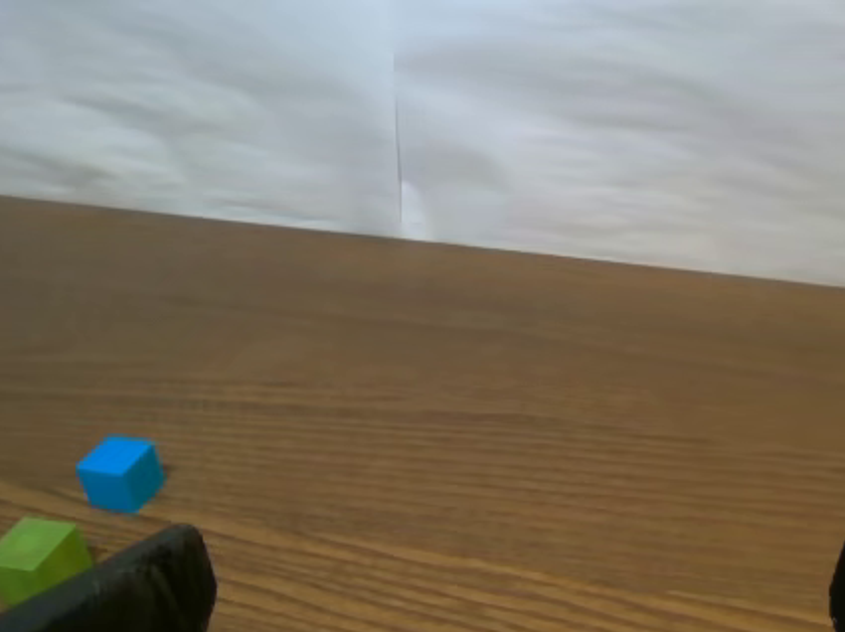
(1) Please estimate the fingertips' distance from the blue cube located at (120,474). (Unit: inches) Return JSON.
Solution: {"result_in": 11.7}
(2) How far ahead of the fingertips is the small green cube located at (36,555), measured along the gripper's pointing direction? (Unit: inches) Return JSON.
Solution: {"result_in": 4.9}
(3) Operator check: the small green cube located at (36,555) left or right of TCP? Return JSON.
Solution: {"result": "left"}
